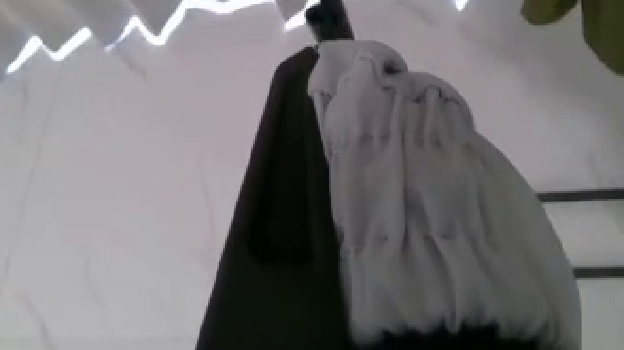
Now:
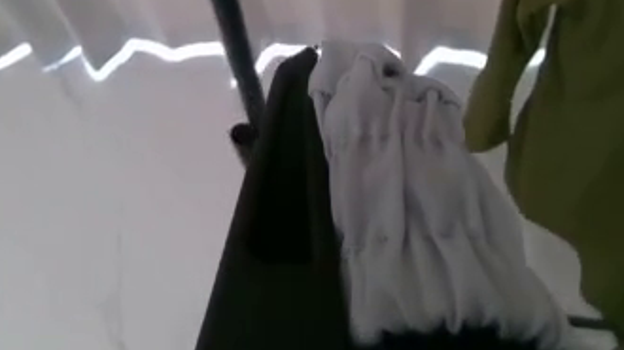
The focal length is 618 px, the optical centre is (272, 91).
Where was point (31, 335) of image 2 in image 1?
[141, 292]
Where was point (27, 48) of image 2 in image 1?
[86, 32]
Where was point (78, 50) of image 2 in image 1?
[135, 20]
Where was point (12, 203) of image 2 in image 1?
[99, 176]
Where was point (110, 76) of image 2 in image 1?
[169, 40]
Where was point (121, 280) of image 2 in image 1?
[216, 229]
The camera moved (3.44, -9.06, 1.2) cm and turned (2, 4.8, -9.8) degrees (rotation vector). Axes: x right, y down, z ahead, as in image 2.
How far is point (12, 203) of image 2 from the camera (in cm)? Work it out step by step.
Same point in image 1: (99, 176)
Lens distortion: small
Without the rotation = (99, 176) rotated by (-2, -4.8, 9.8) degrees = (27, 164)
Parallax in y = 164 − 203 = -39 px
Pixels from centre = 164 − 91 = 73 px
Depth = (focal length × move down − pixels from centre × move ahead) / parallax = (618 × (-9.06) − 73 × 1.2) / (-39) = (-5599.08 − 87.6) / (-39) = -5686.68 / (-39) = 145.8 cm
